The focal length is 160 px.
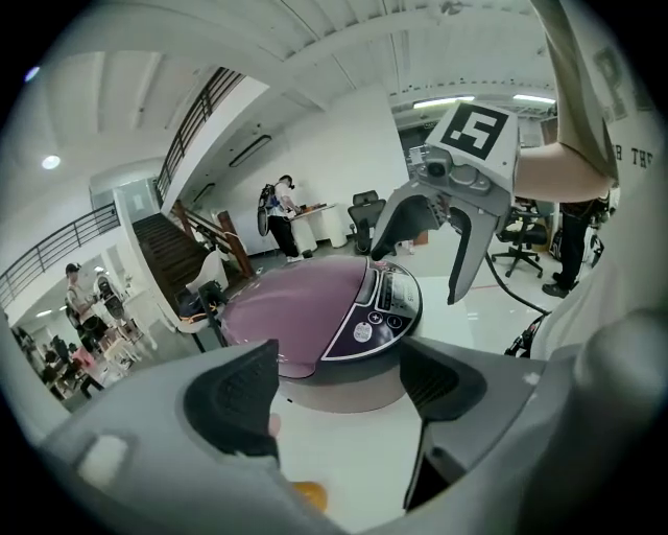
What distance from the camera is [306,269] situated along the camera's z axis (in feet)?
0.885

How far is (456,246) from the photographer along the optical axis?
2.085 m

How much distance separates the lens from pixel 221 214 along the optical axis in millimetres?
2290

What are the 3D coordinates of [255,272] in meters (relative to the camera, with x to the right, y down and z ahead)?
(-1.644, 0.189, 2.995)

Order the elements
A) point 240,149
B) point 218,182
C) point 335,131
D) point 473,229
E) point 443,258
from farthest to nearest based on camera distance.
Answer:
1. point 218,182
2. point 240,149
3. point 335,131
4. point 443,258
5. point 473,229

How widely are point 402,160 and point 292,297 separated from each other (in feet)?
9.295

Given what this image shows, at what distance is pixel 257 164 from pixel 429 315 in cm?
381.6

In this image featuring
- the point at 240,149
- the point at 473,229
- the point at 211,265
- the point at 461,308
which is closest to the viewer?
the point at 473,229

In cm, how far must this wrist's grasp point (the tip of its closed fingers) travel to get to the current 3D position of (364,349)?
3.7

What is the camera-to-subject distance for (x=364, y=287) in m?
0.197

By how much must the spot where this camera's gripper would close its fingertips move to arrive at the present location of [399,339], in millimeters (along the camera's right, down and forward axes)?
(53, 19, 25)

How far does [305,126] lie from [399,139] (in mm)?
1642

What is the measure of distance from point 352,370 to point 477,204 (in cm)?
19.4

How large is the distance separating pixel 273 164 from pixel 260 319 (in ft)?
11.376

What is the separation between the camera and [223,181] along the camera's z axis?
318.2cm

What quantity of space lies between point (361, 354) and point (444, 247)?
2.685m

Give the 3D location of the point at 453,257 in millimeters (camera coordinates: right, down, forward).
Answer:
(1622, -74, 1859)

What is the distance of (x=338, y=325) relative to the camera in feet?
0.506

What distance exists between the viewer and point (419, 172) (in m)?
0.150

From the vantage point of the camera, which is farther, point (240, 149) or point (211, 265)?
point (240, 149)

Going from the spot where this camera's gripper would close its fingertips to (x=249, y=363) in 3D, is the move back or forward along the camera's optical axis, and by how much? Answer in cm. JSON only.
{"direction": "back", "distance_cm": 5.5}

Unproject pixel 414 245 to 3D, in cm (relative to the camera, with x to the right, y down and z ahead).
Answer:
(139.2, -31.6, 257.0)

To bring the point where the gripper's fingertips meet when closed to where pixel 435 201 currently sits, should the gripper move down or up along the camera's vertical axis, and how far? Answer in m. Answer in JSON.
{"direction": "up", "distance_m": 0.125}

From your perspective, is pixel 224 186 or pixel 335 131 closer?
pixel 335 131

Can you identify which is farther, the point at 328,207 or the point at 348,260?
the point at 328,207

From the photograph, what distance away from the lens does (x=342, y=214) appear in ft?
9.404

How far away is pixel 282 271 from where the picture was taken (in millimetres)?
293
